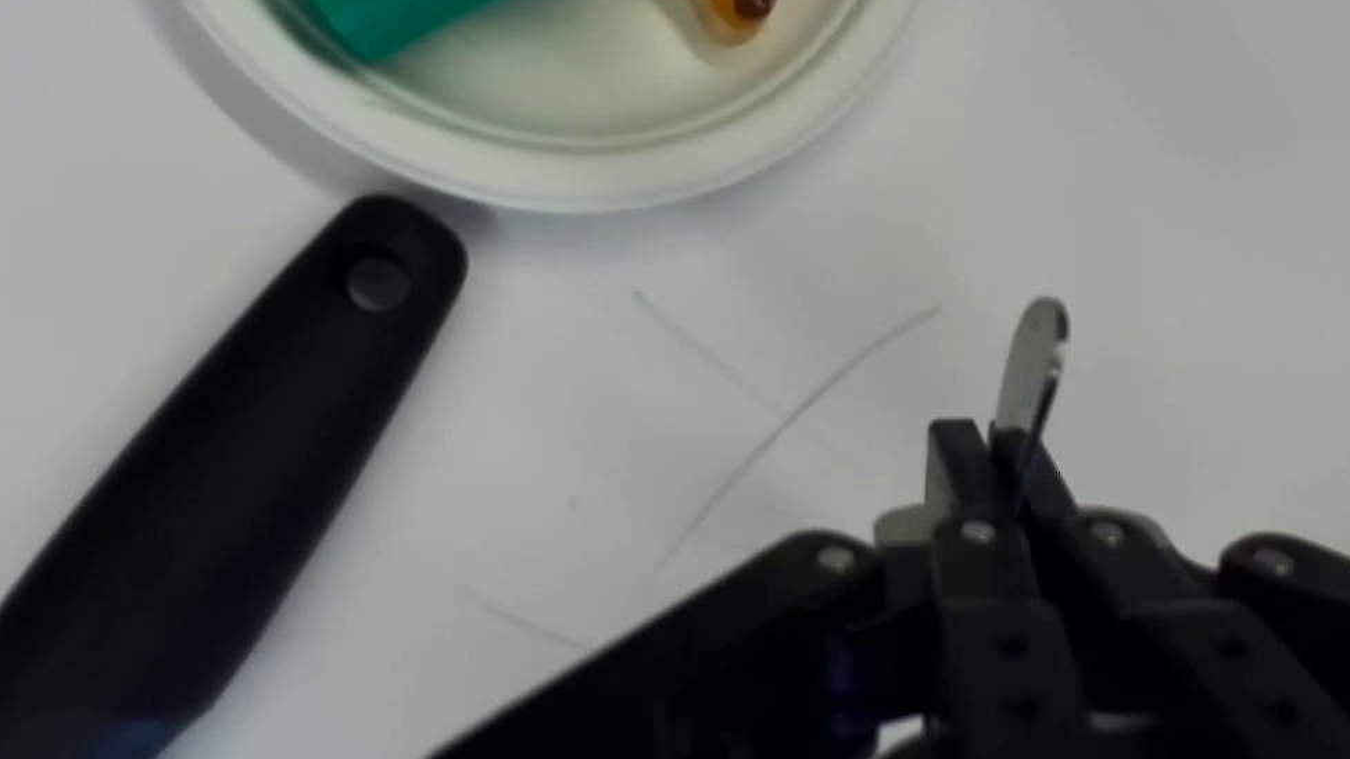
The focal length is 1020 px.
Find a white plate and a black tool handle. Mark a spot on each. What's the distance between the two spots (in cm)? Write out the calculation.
White plate: pixel (555, 107), depth ~ 19.6 cm
Black tool handle: pixel (149, 593), depth ~ 16.5 cm
Offset in the image plane ~ 10.5 cm
Depth offset = 19.6 - 16.5 = 3.1 cm
Straight-line distance = sqrt(offset in the image plane**2 + depth offset**2) = sqrt(10.5**2 + 3.1**2) = 10.9 cm
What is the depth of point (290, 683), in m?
0.193
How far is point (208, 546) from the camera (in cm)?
16.9
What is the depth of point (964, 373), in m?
0.224
